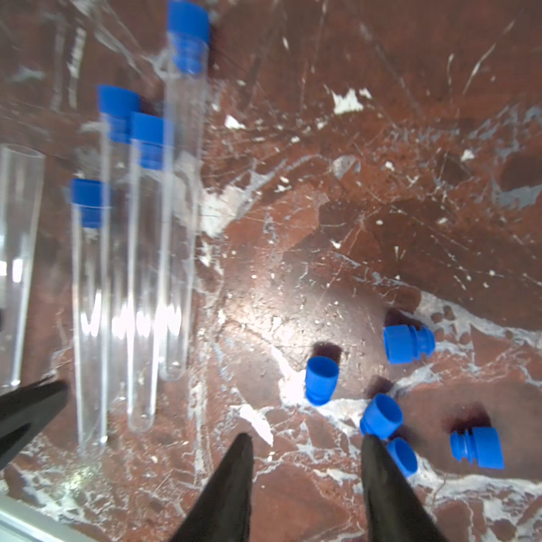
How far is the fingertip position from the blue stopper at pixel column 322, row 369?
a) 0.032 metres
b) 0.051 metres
b)
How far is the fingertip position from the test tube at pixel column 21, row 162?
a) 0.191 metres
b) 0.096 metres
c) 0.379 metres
a)
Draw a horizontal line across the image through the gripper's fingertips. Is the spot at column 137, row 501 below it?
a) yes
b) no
a)
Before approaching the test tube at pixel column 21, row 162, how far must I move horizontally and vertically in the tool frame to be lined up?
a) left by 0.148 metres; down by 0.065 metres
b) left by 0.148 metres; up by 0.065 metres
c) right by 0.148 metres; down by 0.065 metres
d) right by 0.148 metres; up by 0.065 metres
b)
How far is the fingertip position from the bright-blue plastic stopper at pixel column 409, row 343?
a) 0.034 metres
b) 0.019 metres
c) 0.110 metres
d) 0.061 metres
d)
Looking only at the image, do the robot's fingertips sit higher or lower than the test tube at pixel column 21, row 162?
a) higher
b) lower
b)
